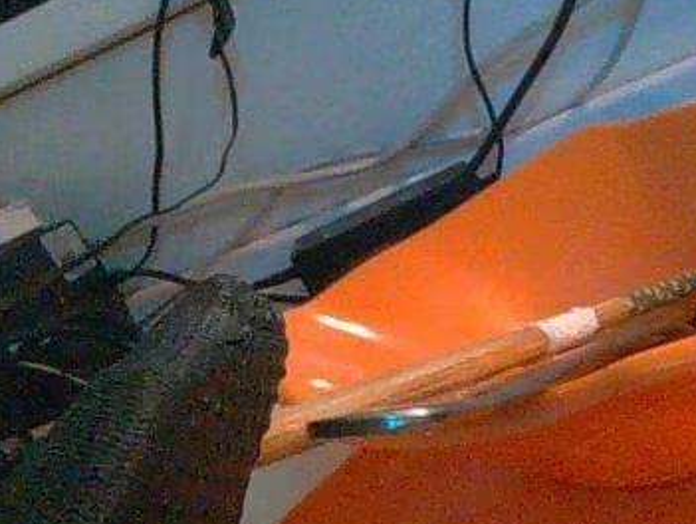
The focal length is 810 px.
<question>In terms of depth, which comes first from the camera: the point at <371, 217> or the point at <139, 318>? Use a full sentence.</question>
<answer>When the point at <371, 217> and the point at <139, 318> are compared by distance to the camera, the closer is the point at <371, 217>.</answer>
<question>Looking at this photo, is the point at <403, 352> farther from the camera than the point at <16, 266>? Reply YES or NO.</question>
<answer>NO.</answer>
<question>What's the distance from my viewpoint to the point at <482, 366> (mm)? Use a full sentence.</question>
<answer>Relative to the camera, the point at <482, 366> sits at a depth of 181 mm.</answer>
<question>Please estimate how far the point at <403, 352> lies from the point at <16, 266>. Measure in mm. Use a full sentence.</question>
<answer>The straight-line distance between the point at <403, 352> and the point at <16, 266> is 351 mm.</answer>
